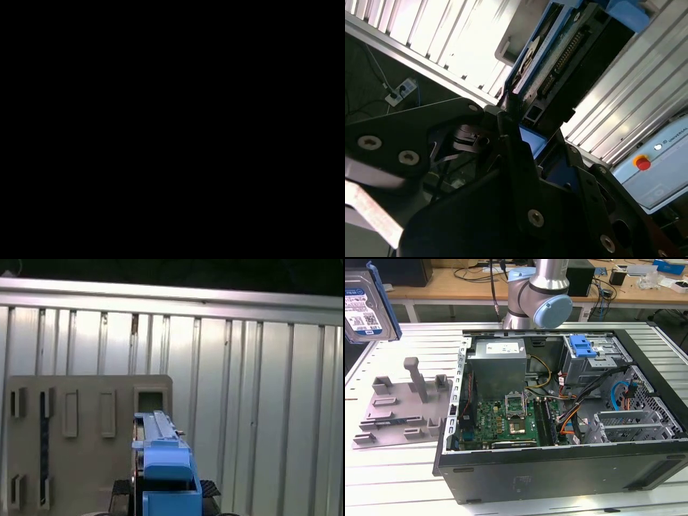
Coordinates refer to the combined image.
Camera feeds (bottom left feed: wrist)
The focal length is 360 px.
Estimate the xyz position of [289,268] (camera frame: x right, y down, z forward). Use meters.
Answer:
(0.433, -0.438, 1.308)

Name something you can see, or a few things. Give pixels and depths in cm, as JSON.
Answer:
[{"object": "ridged counter", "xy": [301, 436], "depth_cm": 47.3}, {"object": "grey slotted fixture plate", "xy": [88, 410], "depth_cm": 43.6}]

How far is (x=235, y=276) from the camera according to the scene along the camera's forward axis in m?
1.291

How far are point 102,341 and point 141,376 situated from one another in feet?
0.226

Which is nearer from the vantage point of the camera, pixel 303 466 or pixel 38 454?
pixel 38 454

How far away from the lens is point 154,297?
44.5 cm

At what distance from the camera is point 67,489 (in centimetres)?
44.1

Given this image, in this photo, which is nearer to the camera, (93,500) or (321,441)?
(93,500)

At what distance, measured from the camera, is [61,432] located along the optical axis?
42.7 centimetres

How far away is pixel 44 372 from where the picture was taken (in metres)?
0.438

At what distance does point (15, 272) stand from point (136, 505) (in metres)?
1.312

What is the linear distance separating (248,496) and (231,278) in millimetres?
985

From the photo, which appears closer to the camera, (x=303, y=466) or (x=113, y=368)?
(x=113, y=368)

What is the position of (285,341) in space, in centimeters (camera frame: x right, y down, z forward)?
(14.5, -6.0, 46.4)

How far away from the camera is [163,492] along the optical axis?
0.128 metres

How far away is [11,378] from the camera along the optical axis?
426mm

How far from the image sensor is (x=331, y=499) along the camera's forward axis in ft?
1.578

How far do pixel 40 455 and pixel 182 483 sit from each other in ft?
1.099
